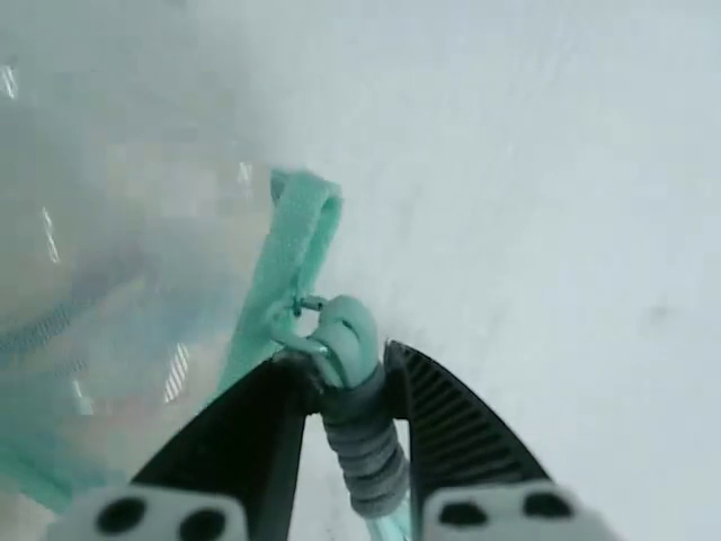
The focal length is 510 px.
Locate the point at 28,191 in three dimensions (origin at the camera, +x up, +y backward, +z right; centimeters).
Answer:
(3.3, -21.0, -14.2)

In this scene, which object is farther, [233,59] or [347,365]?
[233,59]

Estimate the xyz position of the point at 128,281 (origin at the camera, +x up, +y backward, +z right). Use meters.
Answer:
(-0.004, -0.218, -0.104)

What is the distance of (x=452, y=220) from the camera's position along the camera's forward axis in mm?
235

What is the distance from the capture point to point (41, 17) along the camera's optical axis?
203mm

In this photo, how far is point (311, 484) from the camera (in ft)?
0.792

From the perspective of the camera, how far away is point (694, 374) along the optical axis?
0.860 ft

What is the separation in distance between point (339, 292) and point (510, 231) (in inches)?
3.36

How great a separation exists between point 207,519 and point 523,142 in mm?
209

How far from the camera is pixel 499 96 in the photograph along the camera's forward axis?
0.230 m

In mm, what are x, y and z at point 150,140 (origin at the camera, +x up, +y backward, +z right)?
(55, -214, -93)

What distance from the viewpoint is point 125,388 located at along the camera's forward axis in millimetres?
222

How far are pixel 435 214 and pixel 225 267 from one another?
0.320 ft

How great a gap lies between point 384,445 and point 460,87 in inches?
6.47

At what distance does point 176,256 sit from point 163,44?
8.8cm

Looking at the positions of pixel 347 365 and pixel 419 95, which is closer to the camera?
pixel 347 365

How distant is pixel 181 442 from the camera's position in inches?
3.66

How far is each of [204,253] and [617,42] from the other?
0.210m

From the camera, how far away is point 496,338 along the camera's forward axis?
0.803 feet

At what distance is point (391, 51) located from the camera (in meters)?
0.222
